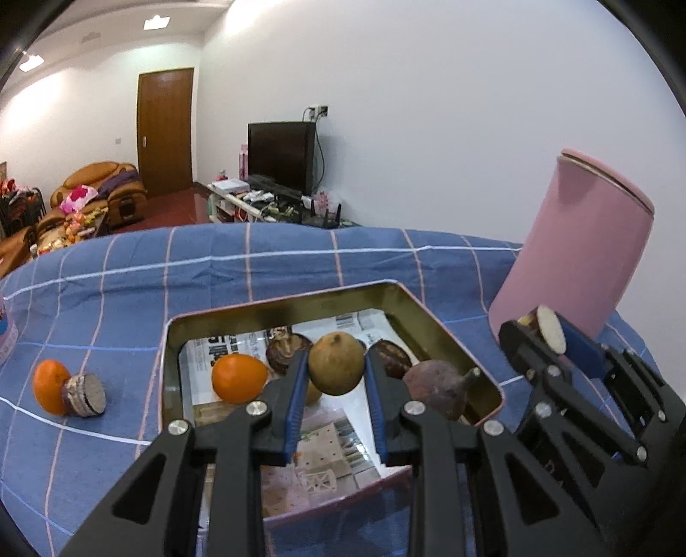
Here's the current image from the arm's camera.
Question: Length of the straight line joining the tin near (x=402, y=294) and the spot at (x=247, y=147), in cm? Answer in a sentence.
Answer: I get 214.8 cm.

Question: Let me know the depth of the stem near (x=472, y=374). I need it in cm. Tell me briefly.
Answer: Roughly 13.7 cm from the viewpoint.

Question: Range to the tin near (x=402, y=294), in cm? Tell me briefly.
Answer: Around 22.9 cm.

